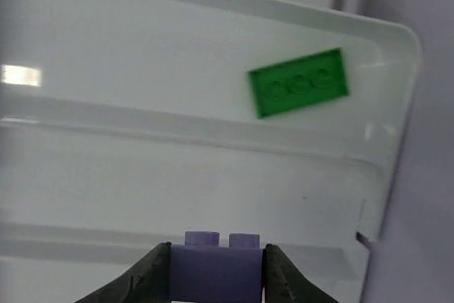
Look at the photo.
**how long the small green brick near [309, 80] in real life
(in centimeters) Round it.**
Approx. 6 cm.

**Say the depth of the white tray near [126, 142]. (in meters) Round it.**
Approx. 0.26 m.

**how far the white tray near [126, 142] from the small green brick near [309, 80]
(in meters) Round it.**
Approx. 0.13 m.

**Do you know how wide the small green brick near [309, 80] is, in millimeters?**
Approx. 31 mm.

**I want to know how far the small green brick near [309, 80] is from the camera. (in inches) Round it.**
Approx. 10 in.

